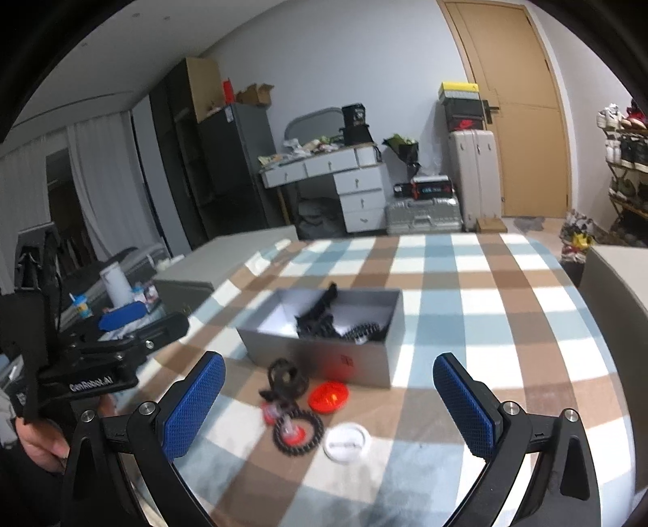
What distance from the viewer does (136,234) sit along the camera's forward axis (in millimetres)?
2522

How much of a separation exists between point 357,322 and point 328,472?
0.198 metres

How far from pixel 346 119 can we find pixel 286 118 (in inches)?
32.03

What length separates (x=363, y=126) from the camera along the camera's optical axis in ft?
4.942

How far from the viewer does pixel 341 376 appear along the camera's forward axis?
25.2 cm

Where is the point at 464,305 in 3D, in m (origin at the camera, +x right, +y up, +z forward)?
(0.192, -0.034, 0.321)

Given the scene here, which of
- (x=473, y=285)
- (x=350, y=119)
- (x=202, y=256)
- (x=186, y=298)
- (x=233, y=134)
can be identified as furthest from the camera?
(x=233, y=134)

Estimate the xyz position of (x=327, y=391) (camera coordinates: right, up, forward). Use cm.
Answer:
(-0.3, -11.6, 24.5)

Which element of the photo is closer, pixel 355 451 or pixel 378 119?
pixel 355 451

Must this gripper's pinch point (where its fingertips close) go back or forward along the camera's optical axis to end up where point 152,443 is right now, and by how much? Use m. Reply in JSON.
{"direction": "back", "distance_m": 0.083}

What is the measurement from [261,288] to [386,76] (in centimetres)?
205.9

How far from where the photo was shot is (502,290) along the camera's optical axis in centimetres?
32.2

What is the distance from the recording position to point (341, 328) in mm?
340

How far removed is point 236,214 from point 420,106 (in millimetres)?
1875

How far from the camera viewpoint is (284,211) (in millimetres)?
2143

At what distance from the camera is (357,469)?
165 millimetres

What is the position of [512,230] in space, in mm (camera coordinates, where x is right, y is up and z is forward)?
(1377, 385, 1489)

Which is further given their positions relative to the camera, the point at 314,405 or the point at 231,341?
the point at 231,341

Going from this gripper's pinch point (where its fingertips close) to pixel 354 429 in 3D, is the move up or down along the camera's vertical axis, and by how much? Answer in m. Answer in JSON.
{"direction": "down", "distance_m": 0.100}

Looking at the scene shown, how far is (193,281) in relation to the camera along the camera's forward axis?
550 millimetres

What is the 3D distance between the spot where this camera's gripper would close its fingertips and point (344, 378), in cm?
14.0

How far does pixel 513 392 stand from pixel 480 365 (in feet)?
0.173

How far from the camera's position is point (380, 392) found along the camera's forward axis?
0.235 meters

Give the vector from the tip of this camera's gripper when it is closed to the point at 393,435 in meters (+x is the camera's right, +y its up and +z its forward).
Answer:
(0.055, -0.101, 0.058)

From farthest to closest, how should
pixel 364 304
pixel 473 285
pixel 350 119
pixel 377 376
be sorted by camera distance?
1. pixel 350 119
2. pixel 473 285
3. pixel 364 304
4. pixel 377 376

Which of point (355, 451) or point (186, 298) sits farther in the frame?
point (186, 298)

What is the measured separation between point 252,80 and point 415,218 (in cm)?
216.0
